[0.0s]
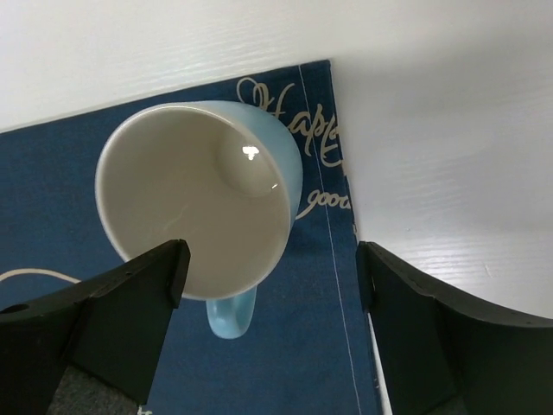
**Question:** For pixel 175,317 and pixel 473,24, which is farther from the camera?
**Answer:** pixel 175,317

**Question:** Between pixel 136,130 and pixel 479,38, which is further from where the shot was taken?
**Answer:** pixel 479,38

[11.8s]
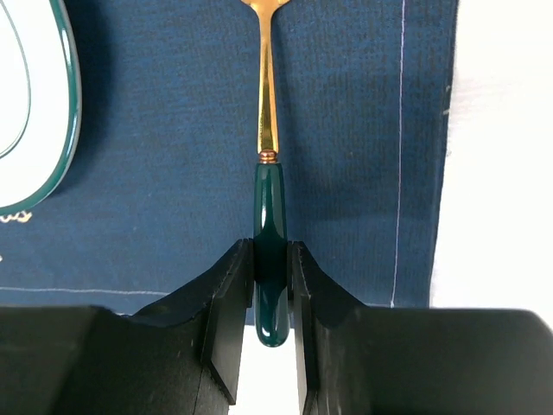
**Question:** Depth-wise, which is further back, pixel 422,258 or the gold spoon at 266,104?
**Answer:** pixel 422,258

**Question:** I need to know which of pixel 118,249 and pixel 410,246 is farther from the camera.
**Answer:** pixel 118,249

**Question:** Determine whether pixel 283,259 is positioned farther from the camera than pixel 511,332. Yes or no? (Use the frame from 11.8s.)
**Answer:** yes

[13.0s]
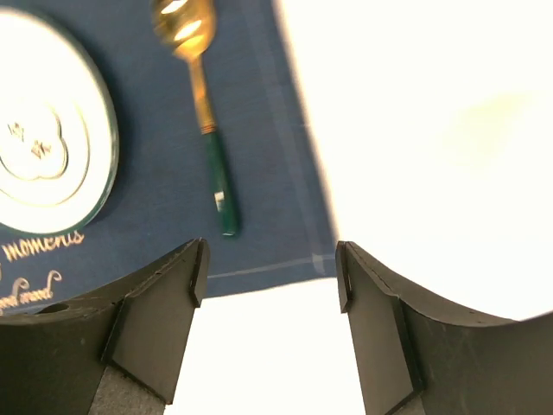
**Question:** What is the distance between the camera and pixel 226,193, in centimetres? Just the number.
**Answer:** 26.1

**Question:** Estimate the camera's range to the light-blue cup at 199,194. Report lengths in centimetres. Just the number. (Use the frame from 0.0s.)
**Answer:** 19.9

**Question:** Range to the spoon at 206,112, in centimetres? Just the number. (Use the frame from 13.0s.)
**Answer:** 25.2

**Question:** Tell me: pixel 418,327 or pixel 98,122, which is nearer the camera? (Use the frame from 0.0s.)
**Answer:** pixel 418,327

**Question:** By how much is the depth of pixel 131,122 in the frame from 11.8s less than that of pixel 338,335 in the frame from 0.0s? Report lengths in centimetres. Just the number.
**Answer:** 10.5

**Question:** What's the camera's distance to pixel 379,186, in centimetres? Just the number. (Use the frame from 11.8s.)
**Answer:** 14.9

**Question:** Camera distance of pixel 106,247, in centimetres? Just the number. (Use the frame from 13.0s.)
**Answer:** 30.2

